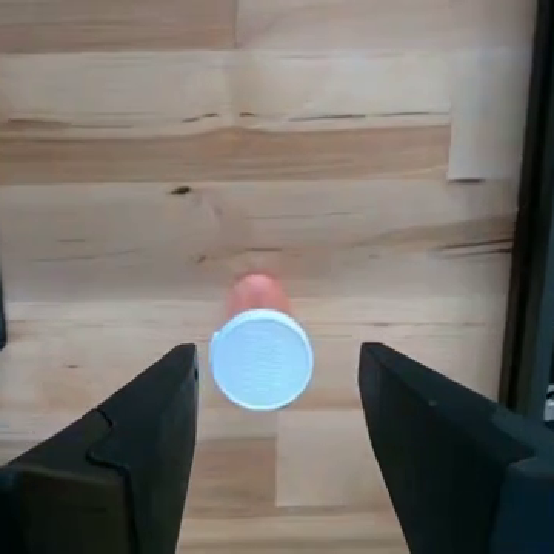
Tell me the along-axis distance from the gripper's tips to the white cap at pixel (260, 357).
1.4 centimetres
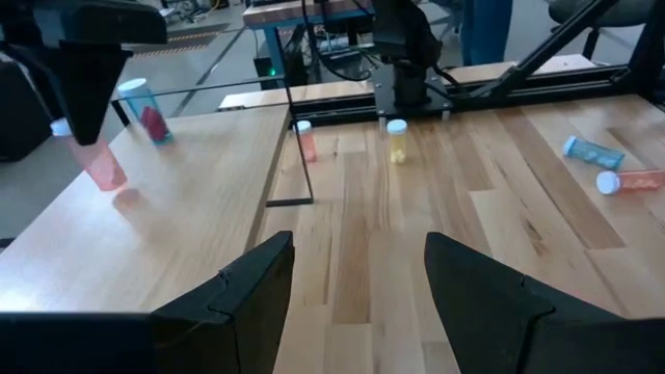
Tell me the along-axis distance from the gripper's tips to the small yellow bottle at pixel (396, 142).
37.4 centimetres
